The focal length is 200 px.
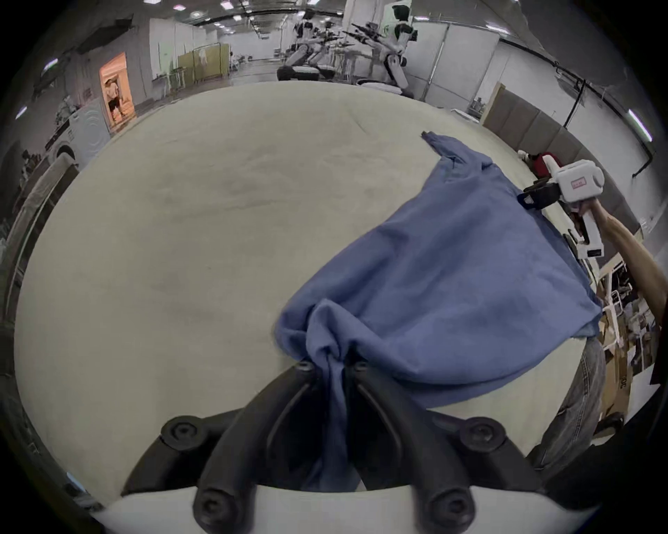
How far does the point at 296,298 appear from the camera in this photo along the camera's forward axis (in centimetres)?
12.5

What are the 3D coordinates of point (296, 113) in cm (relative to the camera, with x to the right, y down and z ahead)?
(-7.0, -28.7, 29.2)

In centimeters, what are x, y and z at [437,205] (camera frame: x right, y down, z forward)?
(12.1, -7.3, 20.4)

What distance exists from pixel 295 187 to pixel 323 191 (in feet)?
0.087

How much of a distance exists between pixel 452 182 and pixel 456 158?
97 millimetres

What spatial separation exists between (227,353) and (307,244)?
9.0cm

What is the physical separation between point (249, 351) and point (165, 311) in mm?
69

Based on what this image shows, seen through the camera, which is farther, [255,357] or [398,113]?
[398,113]

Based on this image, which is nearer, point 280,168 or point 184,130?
point 280,168

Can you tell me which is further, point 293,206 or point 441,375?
point 293,206

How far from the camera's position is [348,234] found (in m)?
0.149

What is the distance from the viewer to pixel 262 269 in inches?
4.95

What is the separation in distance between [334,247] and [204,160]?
20.8cm

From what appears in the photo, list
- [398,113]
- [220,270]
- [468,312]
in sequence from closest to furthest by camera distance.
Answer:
[220,270]
[468,312]
[398,113]

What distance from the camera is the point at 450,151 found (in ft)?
0.906

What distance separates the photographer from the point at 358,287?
147 millimetres

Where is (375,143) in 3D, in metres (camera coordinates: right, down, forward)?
(0.059, -0.179, 0.246)

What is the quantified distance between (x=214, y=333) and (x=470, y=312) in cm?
20.0

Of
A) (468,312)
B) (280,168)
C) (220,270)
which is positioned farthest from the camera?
(280,168)

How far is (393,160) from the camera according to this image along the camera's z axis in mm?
224

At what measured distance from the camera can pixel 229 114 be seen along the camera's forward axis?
0.288m

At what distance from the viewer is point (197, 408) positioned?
3.01 inches

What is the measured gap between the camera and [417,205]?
196mm
